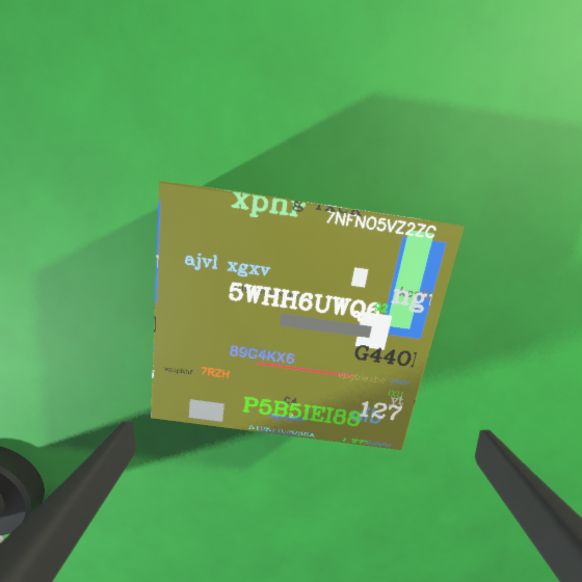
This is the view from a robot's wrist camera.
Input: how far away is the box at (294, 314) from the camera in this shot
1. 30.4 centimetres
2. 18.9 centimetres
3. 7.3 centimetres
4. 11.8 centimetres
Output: 2
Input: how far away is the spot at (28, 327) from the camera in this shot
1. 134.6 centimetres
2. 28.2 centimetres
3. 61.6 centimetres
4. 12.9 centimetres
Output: 2
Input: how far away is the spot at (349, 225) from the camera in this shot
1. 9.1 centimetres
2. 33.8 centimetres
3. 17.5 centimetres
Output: 3
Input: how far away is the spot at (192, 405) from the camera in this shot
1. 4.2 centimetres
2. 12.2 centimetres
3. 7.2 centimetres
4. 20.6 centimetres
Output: 4
